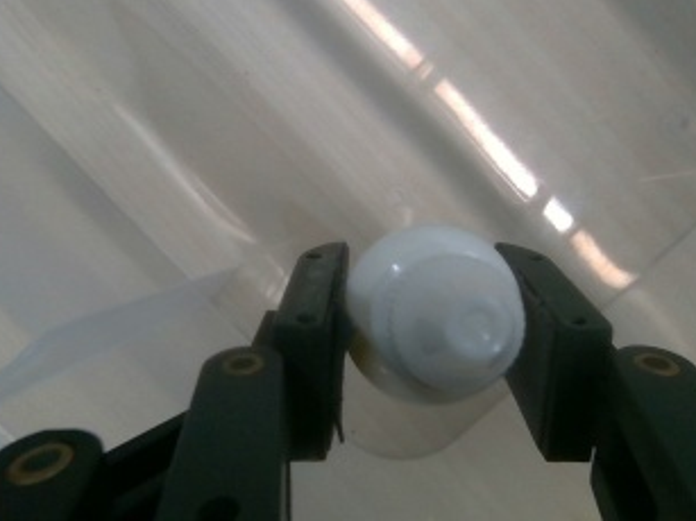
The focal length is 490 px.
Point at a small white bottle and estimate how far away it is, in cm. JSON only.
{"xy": [436, 311], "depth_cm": 7.5}
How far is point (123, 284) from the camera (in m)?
0.168
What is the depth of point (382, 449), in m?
0.169
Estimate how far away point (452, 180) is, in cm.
15.9
